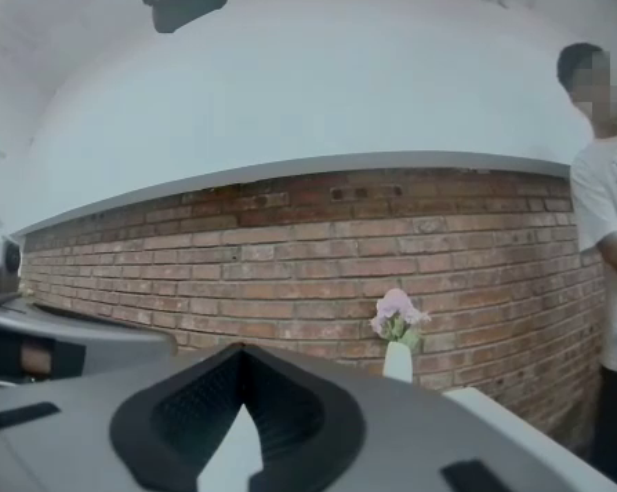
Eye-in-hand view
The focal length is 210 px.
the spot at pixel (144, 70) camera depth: 23.7 in
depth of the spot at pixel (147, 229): 25.5 in
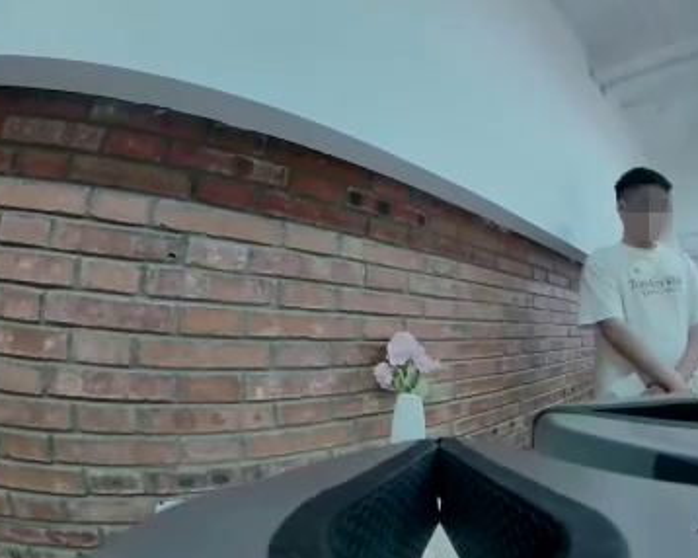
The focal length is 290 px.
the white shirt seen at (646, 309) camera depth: 24.5 in
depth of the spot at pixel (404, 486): 3.1 in
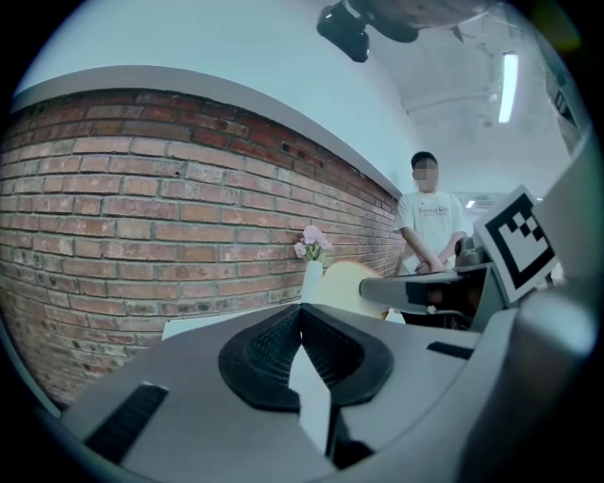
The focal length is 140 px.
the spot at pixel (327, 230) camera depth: 26.1 in
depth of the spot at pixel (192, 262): 13.7 in
